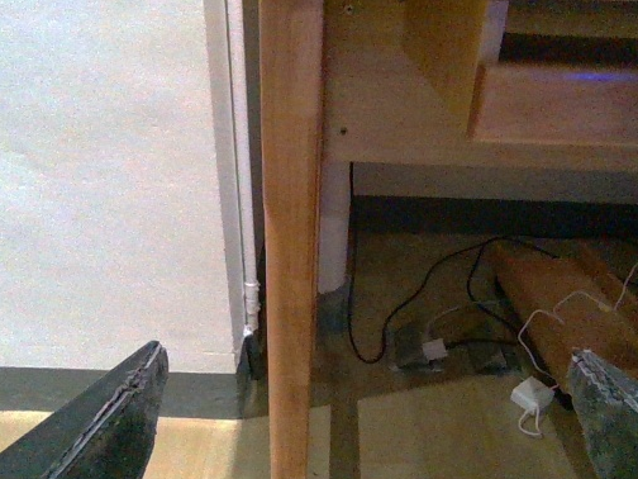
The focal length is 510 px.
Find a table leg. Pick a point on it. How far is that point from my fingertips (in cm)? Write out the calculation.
Where the fingertips would meet: at (366, 364), depth: about 10.2 cm
Table leg: at (294, 265), depth: about 39.0 cm
Ahead = object depth - fingertip depth = 39.0 - 10.2 = 28.8 cm
Right of the fingertips: about -3.0 cm
Down from the fingertips: about -1.6 cm
Straight-line distance = sqrt(ahead^2 + right^2 + down^2) = sqrt(28.8^2 + (-3.0)^2 + (-1.6)^2) = 29.0 cm
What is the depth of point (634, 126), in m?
0.287
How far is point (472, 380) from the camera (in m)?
1.026
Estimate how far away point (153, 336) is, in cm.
82.9
